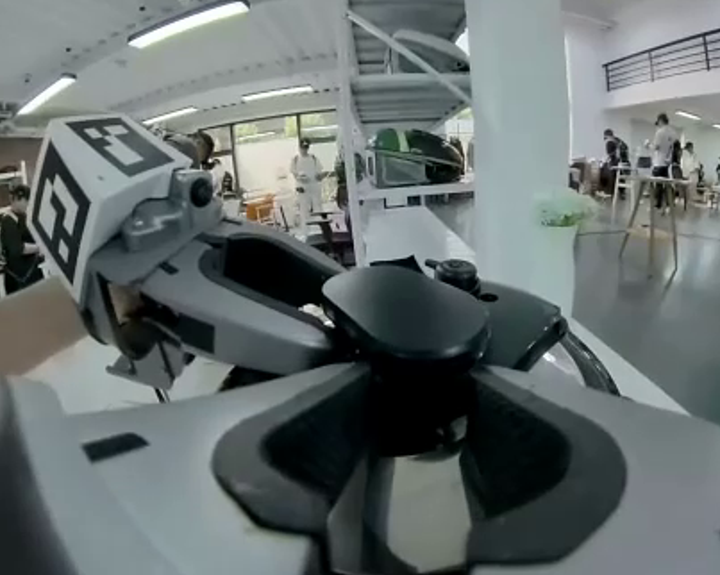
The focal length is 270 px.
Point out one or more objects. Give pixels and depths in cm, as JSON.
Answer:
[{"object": "white pillar", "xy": [515, 59], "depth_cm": 49.4}]

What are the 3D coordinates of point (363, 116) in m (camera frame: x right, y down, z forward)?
(-0.014, -0.990, 1.394)

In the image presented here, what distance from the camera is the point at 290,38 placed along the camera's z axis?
254.1 cm

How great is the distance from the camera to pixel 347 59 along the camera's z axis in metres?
0.721

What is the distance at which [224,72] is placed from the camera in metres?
3.295

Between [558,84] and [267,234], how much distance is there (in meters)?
0.875

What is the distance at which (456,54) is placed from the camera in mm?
780

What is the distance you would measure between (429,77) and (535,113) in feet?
1.369

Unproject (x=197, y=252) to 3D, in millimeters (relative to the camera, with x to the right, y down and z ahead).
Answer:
(-89, -16, 142)

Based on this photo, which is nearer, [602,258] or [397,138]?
[397,138]

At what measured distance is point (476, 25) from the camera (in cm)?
54.2

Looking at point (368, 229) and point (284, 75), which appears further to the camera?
point (284, 75)

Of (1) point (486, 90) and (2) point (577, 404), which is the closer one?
(2) point (577, 404)

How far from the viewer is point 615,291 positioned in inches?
56.60

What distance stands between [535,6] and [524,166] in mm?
508

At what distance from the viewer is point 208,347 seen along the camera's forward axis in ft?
0.407

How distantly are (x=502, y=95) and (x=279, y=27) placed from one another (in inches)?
128.50

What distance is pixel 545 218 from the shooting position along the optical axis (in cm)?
38.0
